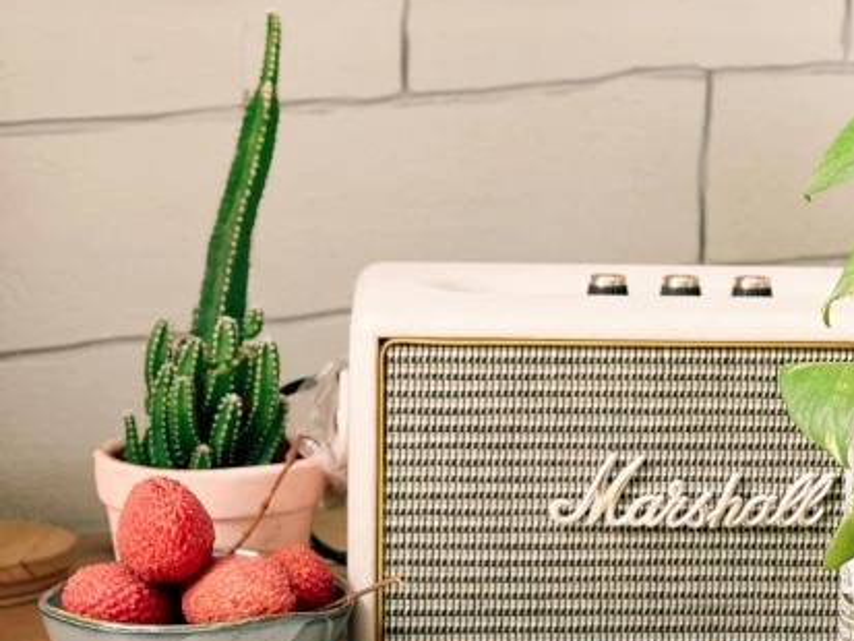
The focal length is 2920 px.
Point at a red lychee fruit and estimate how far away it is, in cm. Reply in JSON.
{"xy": [116, 596], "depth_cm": 97.5}
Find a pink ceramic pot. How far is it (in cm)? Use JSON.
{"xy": [226, 497], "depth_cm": 109.5}
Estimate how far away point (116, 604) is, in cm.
97.5
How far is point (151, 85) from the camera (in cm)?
130.9
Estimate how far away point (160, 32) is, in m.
1.307
